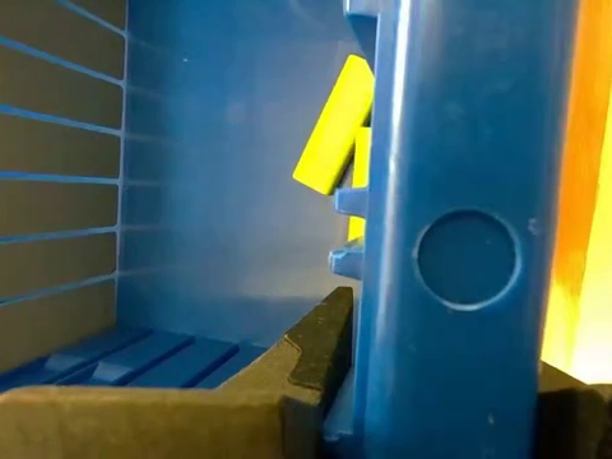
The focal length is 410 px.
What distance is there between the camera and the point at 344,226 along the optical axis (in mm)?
265

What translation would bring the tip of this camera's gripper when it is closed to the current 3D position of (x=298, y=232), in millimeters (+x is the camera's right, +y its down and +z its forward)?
(-25, -18, 171)

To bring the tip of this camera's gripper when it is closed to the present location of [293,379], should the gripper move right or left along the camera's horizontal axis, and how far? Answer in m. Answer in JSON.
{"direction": "left", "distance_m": 0.023}

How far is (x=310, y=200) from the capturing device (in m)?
0.27

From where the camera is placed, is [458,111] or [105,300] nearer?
[458,111]

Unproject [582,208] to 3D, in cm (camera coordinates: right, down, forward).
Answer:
(12.2, -0.9, 17.1)

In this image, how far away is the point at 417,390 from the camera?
1.93 inches

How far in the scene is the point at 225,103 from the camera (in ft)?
0.97

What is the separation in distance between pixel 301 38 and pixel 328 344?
0.25 metres

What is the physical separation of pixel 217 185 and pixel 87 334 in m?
0.15

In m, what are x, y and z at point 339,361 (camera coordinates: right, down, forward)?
(0.005, 0.021, 0.065)

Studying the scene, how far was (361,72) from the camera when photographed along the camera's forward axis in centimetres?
24.3

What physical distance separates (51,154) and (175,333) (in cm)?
14.7

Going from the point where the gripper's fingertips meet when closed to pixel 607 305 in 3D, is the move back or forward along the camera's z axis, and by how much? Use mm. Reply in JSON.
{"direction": "forward", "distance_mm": 60}

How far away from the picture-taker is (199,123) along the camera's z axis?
0.994ft

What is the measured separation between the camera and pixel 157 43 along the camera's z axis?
31.2cm

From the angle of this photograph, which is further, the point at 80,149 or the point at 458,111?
the point at 80,149

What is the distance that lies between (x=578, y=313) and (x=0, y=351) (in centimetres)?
31.6

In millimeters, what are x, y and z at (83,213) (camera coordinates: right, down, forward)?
(-154, -11, 302)

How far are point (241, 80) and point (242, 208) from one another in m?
0.09

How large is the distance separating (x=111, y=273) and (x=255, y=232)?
125 millimetres

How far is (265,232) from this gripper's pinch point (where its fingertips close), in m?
0.19

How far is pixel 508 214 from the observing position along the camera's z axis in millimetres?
47

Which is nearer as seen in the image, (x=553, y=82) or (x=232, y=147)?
(x=553, y=82)

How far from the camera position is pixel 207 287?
308 millimetres
